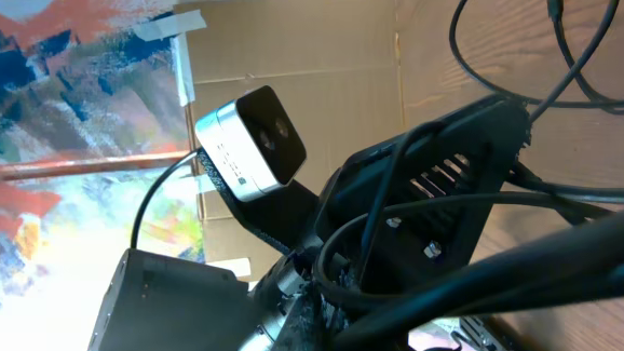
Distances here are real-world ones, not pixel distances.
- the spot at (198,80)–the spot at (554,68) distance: 840 mm
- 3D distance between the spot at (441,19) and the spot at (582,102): 397 mm
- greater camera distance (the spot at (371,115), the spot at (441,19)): the spot at (371,115)
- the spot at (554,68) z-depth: 371 mm
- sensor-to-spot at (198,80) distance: 967 mm
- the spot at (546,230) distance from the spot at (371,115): 625 mm
